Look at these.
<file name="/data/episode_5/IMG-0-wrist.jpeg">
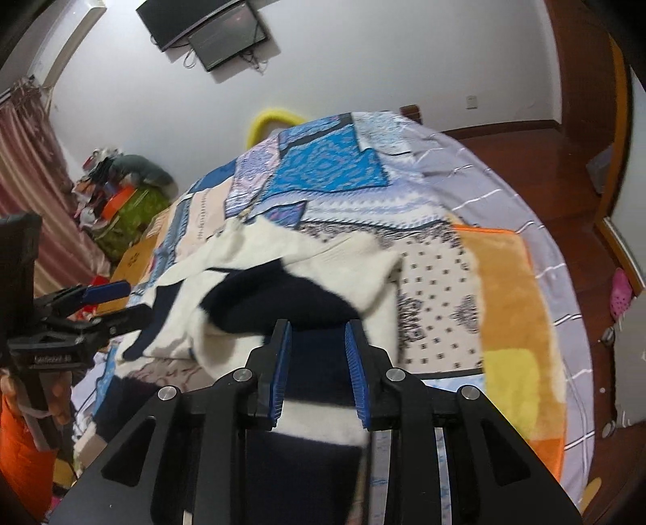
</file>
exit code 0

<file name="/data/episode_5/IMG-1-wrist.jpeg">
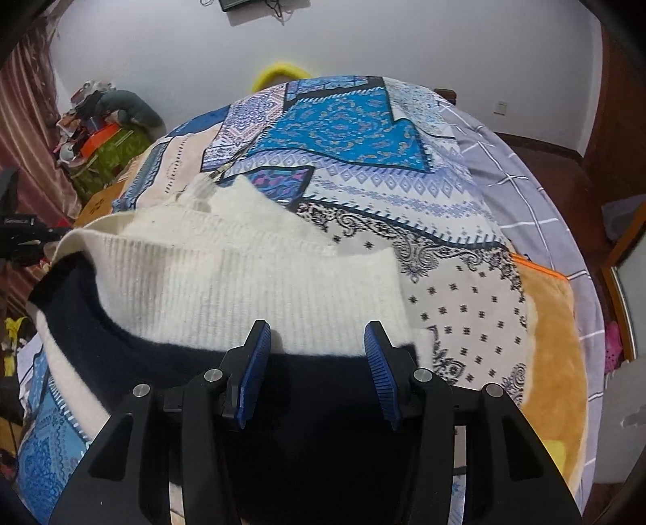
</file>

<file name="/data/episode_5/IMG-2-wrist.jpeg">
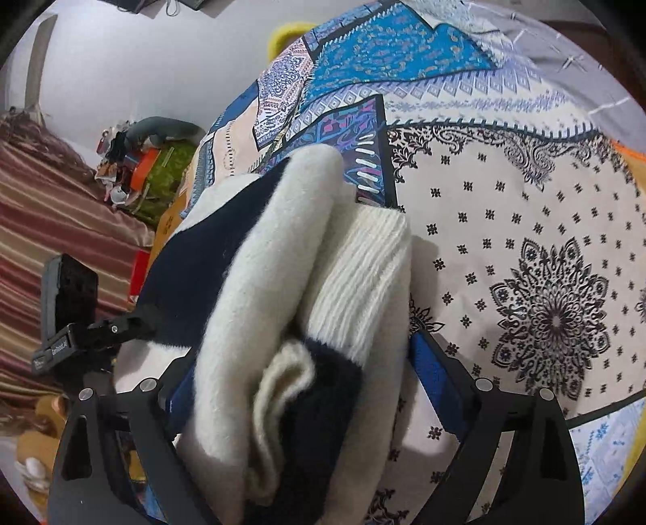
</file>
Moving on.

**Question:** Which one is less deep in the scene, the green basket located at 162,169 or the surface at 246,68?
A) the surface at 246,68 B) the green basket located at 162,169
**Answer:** A)

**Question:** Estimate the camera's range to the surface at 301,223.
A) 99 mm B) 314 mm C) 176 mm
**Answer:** A)

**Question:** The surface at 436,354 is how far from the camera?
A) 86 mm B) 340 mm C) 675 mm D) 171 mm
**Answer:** A)

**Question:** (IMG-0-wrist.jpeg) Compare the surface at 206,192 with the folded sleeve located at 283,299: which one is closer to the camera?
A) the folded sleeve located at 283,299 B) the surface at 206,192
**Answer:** A)

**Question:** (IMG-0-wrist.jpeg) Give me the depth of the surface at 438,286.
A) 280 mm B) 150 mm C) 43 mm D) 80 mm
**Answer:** A)

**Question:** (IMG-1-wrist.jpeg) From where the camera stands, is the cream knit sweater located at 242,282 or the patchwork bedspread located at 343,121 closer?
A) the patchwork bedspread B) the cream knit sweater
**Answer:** B)

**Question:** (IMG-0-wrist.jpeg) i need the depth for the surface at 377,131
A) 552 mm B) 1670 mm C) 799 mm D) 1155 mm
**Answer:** A)

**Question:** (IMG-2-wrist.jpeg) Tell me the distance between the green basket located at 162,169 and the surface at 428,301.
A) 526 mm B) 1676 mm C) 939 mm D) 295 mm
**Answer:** B)

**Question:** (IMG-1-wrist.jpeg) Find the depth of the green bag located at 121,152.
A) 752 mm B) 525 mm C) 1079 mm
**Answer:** C)

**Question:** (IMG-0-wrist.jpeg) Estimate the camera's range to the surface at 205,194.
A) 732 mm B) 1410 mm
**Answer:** A)

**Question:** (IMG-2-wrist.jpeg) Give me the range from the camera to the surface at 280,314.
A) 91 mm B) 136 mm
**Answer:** A)

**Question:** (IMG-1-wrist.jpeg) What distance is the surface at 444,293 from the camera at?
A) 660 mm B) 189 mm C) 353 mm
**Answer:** B)

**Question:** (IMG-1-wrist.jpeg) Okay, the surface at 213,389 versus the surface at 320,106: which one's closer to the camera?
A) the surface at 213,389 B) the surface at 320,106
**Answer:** A)

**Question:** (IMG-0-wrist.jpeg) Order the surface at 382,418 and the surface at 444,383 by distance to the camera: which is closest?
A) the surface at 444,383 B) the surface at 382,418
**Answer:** B)

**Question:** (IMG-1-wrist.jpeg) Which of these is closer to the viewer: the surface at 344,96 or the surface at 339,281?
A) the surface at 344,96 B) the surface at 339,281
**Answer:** B)

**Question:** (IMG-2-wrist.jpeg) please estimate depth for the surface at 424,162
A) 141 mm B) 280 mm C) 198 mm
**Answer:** A)

